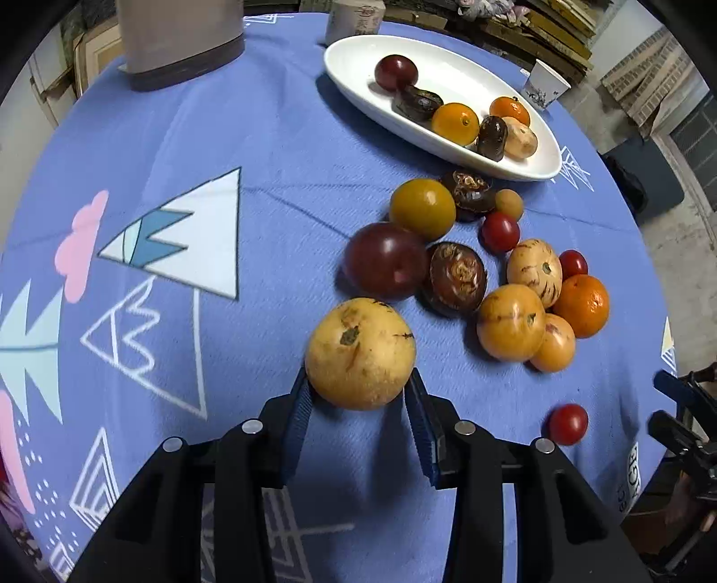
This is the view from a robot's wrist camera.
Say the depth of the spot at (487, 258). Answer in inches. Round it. around 7 in
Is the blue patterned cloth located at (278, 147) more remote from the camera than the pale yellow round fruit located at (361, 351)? yes
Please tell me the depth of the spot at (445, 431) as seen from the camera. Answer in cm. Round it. around 8 cm
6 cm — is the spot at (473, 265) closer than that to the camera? no
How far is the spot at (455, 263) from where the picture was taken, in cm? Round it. around 14 cm
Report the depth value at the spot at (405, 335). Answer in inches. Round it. around 4 in
